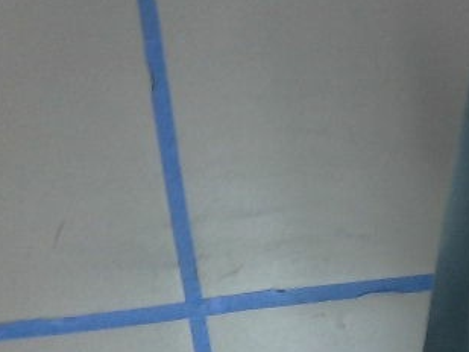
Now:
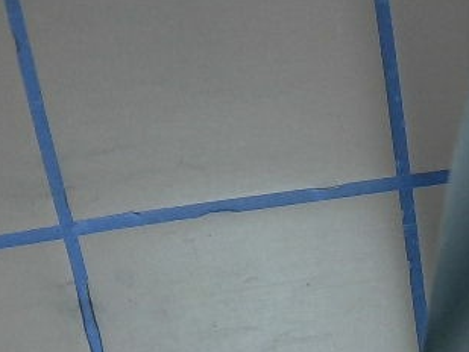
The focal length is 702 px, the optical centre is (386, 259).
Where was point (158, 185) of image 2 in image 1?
[311, 258]
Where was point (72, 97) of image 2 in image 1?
[213, 147]
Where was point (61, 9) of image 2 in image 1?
[209, 39]
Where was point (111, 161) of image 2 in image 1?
[255, 226]
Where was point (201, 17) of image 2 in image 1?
[381, 55]
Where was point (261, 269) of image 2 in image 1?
out of view
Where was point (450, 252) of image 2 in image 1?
moved
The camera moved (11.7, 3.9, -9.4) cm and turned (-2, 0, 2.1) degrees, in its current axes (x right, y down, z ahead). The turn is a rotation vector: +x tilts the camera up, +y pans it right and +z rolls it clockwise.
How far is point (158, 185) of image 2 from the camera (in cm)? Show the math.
Match in image 1: (311, 258)
Lens distortion: small
Without the rotation = (311, 258) rotated by (2, 0, -2.1) degrees = (311, 236)
Disparity in x = 311 - 158 = 153 px
Pixels from centre = 311 - 386 = -75 px
Depth = (focal length * move right - pixels from centre * move ahead) / disparity = (702 * 11.7 - (-75) * (-9.4)) / 153 = (8213.4 - 705) / 153 = 7508.4 / 153 = 49.1 cm
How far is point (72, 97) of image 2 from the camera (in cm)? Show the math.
Match in image 1: (213, 147)
Lens distortion: small
Without the rotation = (213, 147) rotated by (2, 0, -2.1) degrees = (207, 128)
Disparity in x = 207 - 72 = 135 px
Pixels from centre = 207 - 386 = -179 px
Depth = (focal length * move right - pixels from centre * move ahead) / disparity = (702 * 11.7 - (-179) * (-9.4)) / 135 = (8213.4 - 1682.6) / 135 = 6530.8 / 135 = 48.4 cm
